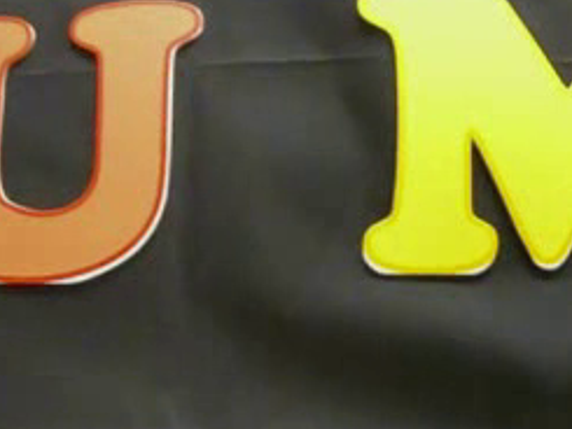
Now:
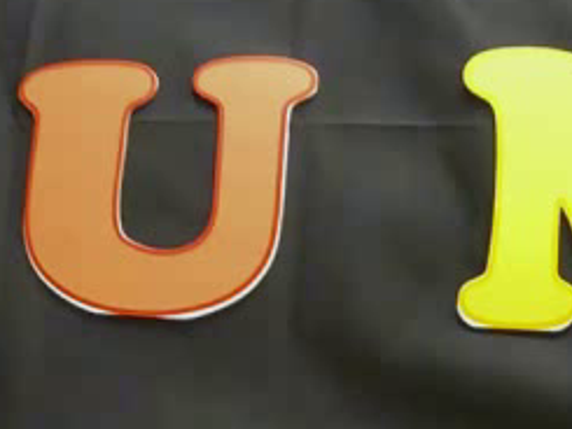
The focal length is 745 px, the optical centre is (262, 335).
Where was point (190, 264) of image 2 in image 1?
[75, 224]
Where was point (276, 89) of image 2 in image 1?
[158, 33]
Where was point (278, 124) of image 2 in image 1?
[162, 69]
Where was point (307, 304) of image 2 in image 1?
[201, 259]
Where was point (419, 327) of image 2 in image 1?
[324, 277]
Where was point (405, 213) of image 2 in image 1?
[302, 155]
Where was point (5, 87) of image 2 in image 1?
out of view
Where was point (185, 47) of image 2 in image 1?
out of view
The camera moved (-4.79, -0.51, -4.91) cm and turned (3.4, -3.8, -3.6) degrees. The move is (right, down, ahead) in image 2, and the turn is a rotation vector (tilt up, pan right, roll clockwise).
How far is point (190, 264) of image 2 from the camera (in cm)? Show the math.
Match in image 1: (75, 224)
Lens distortion: too large to triangulate
Estimated depth ≈ 70.6 cm
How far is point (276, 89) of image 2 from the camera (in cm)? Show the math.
Match in image 1: (158, 33)
Lens distortion: too large to triangulate
Estimated depth ≈ 69.0 cm
